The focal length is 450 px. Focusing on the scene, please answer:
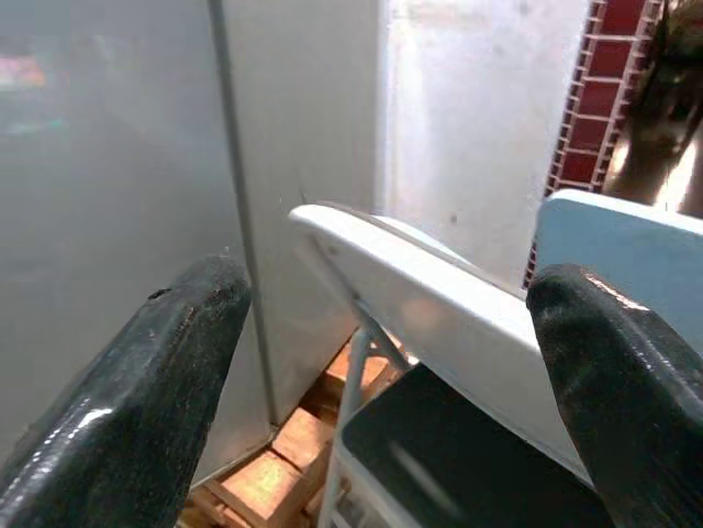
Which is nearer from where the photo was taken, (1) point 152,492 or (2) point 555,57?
(1) point 152,492

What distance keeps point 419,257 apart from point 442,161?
1.848 feet

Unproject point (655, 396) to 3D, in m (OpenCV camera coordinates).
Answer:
(0.043, 0.019, 0.063)

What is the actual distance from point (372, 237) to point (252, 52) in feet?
1.096

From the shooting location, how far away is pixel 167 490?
6.7 centimetres

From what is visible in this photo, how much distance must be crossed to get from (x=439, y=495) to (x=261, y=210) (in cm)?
40.5

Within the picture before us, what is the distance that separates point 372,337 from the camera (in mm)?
544

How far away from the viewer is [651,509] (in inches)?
2.59

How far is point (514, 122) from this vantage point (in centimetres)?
70.8

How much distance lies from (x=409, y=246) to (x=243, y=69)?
34.7cm

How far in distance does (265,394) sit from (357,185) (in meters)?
0.404

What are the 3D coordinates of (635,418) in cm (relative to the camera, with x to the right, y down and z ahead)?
(4.3, 2.4, 6.7)

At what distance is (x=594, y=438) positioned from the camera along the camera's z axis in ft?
0.253

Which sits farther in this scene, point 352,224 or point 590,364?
point 352,224

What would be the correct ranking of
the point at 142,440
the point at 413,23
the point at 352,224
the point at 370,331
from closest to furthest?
the point at 142,440 → the point at 352,224 → the point at 370,331 → the point at 413,23

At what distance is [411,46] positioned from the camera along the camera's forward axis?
75.2cm

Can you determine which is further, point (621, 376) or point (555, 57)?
point (555, 57)

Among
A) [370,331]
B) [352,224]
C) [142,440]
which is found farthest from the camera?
[370,331]

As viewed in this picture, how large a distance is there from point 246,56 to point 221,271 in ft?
1.652

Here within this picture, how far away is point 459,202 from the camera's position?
0.837 metres

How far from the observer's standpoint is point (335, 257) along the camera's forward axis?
385mm

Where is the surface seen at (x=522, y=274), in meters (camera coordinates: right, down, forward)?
(0.318, 0.028, 0.831)

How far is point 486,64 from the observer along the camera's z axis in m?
0.695
